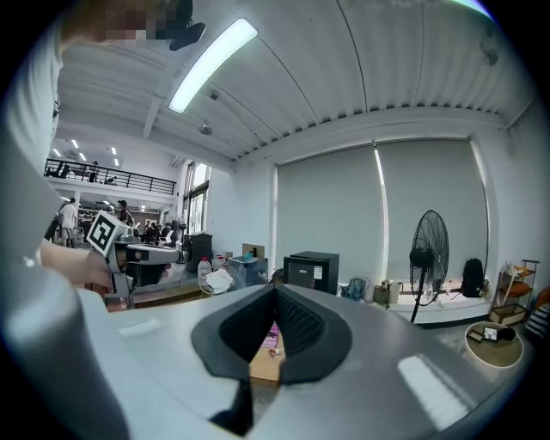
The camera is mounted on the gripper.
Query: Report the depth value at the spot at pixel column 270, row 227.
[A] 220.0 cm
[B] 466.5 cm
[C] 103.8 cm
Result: A
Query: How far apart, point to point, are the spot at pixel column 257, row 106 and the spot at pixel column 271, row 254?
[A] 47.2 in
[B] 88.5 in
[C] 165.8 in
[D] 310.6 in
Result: B
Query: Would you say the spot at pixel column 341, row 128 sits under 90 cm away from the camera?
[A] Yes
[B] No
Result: B
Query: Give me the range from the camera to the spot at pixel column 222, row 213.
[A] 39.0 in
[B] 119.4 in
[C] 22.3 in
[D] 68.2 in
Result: B
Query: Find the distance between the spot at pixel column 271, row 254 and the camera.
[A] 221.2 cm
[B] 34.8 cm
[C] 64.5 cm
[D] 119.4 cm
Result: A
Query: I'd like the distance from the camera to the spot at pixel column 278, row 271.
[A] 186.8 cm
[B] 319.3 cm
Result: A
